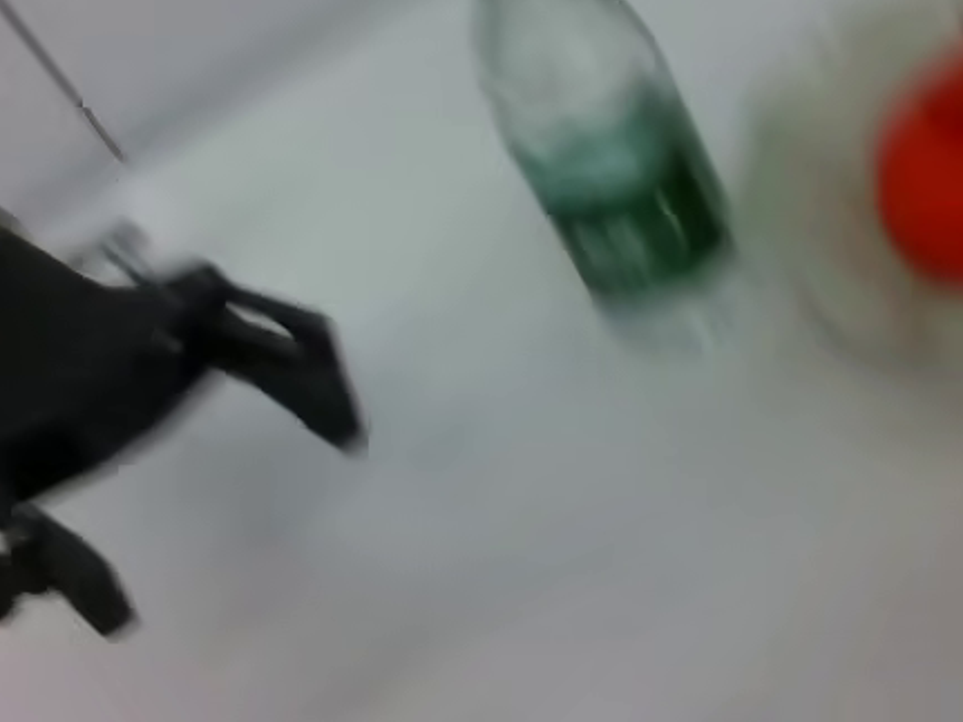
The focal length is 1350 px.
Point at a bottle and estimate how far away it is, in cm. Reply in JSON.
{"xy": [613, 157], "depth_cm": 43.8}
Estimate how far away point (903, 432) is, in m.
0.41
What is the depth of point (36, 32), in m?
0.82
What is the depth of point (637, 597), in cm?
40.3
